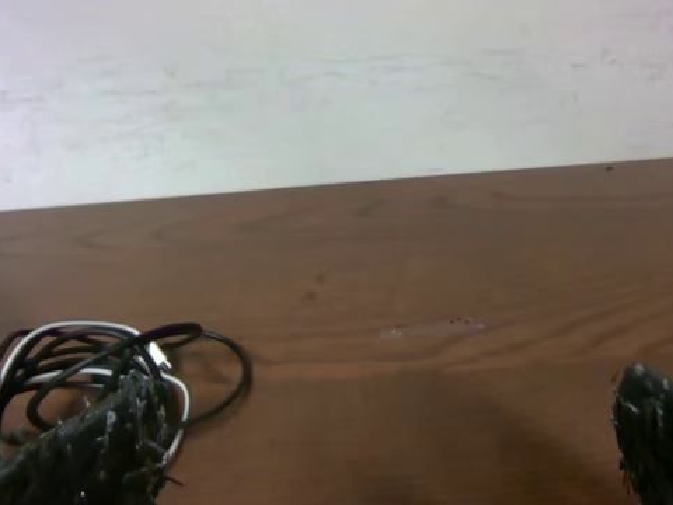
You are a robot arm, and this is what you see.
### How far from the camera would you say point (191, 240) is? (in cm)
Close to 52.0 centimetres.

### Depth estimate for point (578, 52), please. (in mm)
That's 511 millimetres.

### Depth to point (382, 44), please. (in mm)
Roughly 517 millimetres.

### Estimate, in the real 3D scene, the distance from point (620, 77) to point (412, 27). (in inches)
Estimated: 10.4 inches.

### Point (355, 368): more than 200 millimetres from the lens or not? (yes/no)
yes

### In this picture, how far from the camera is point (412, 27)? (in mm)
Roughly 506 millimetres.

